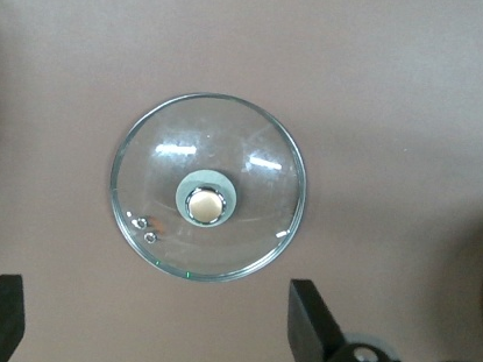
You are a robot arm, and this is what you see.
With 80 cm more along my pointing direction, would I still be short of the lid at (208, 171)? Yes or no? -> no
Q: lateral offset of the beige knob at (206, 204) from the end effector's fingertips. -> 3.4 cm right
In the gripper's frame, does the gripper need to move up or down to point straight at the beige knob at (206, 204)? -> down
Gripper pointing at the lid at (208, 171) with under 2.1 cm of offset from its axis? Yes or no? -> no
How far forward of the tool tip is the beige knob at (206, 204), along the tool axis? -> about 33.8 cm
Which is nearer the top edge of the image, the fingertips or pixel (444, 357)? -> the fingertips
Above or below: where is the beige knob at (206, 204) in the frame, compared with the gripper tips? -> above
